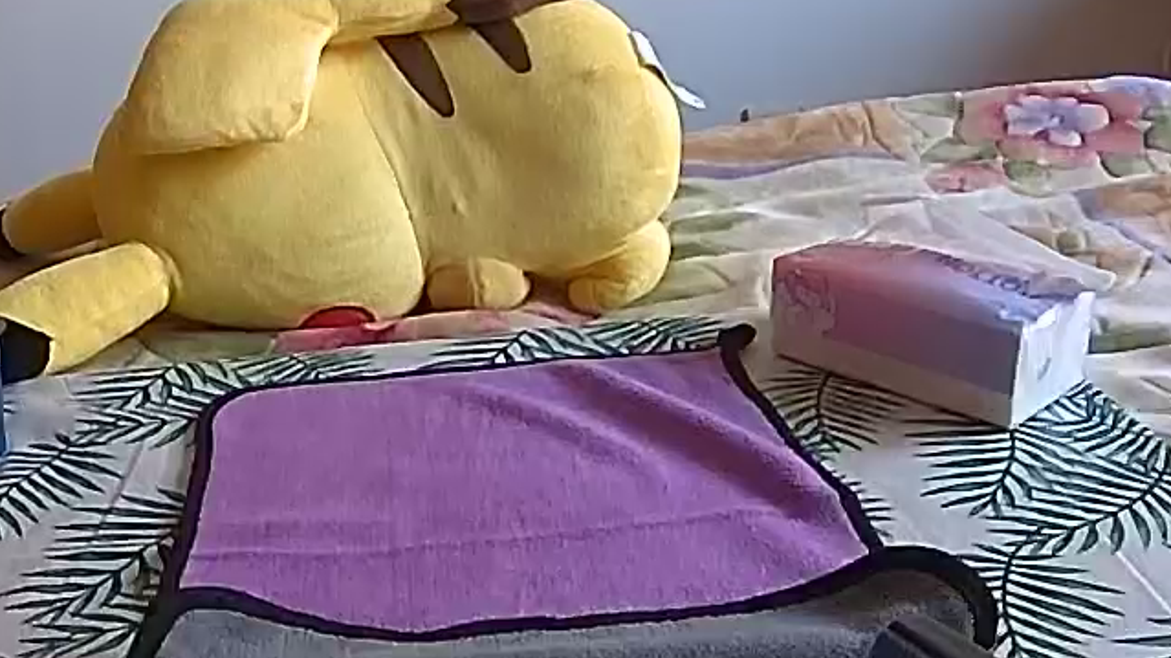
To describe the tissue box at column 933, row 319 compared to the yellow plush toy at column 365, row 165 in real life, which word is accurate, smaller or bigger?
=> smaller
If someone assumed the yellow plush toy at column 365, row 165 was exactly as large as the tissue box at column 933, row 319, would they underestimate or overestimate the size of the yellow plush toy at column 365, row 165?
=> underestimate
